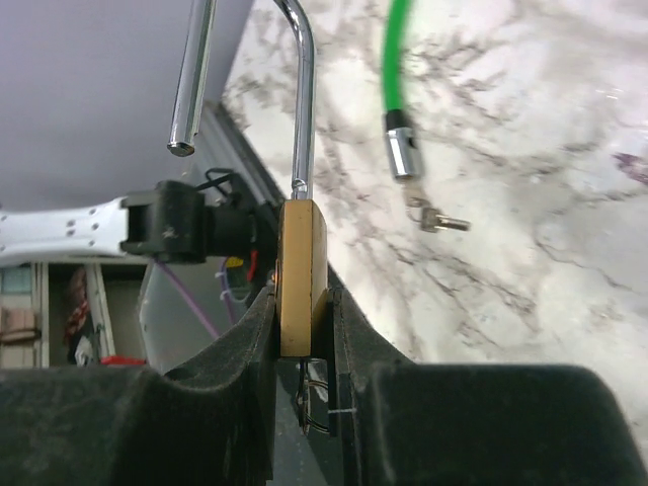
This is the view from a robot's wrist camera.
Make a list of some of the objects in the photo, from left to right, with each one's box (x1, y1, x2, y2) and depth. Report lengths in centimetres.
1. green cable lock: [382, 0, 421, 181], 30.2 cm
2. small silver key: [420, 207, 471, 232], 30.1 cm

